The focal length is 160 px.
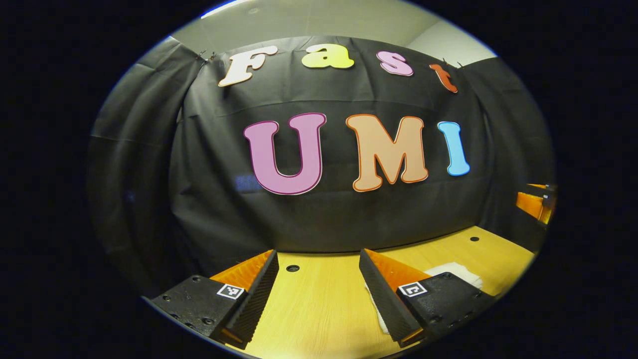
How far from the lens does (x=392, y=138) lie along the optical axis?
21.06 inches

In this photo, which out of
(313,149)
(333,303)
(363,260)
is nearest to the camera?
(363,260)

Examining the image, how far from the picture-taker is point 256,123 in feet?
1.783

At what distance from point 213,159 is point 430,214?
96.8 cm

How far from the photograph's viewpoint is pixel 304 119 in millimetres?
508

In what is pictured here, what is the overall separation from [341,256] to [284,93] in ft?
2.654

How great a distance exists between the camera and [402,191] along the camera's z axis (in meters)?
0.555

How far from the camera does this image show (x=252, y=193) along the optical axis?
581mm

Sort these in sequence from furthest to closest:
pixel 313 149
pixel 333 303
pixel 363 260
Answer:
pixel 313 149
pixel 333 303
pixel 363 260

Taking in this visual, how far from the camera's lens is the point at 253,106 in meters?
0.546

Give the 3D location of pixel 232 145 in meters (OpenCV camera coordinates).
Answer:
(-0.344, -0.166, 0.558)

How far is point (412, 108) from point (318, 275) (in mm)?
854

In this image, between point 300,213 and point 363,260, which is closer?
point 363,260

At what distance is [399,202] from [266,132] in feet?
1.919

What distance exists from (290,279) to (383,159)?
608 millimetres

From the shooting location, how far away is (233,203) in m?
0.592

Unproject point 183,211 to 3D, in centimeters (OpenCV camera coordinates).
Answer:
(-62.5, 15.1, 53.3)

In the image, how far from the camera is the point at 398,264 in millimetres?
102

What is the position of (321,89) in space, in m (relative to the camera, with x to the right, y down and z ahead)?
(0.011, -0.410, 0.522)

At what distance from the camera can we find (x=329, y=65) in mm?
523

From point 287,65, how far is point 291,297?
1.029 meters

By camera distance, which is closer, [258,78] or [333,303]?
[333,303]

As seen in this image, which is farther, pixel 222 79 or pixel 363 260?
pixel 222 79
